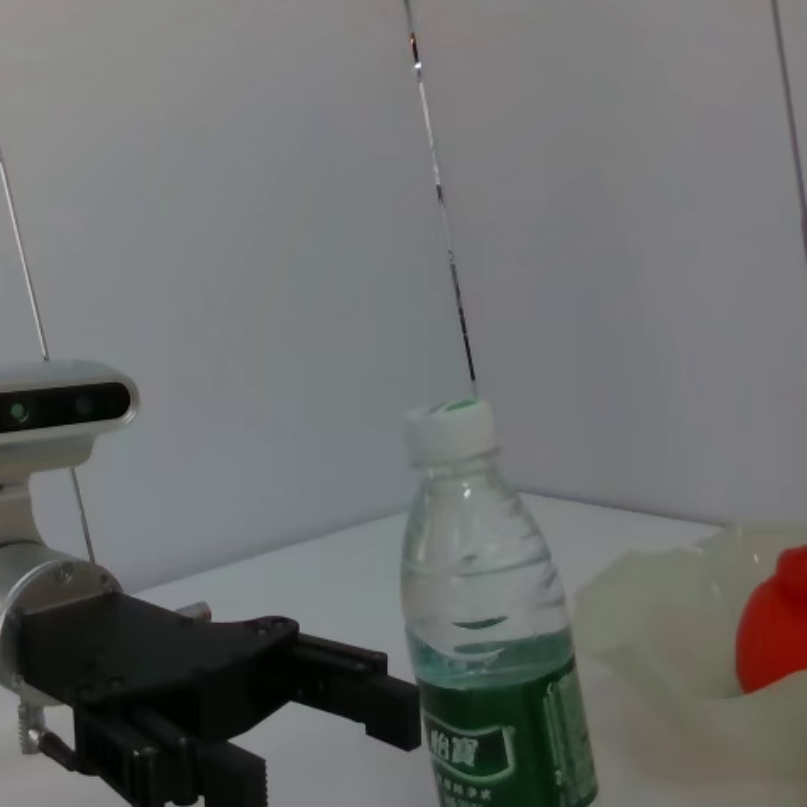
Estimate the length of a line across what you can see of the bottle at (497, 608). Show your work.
Physical size ≈ 5.8 cm
Edge pixels: (405, 625), (563, 597)
Apparent size = √((563 - 405)² + (625 - 597)²) = 160 px
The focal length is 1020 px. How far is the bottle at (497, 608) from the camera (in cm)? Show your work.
Distance from the camera = focal length × physical size / apparent size = 1020 × 5.8 / 160 = 37.0 cm
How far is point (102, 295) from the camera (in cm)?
89.9
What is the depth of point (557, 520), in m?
0.870
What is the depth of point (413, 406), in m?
1.006
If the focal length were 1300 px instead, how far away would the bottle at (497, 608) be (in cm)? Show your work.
Distance from the camera = focal length × physical size / apparent size = 1300 × 5.8 / 160 = 47.1 cm
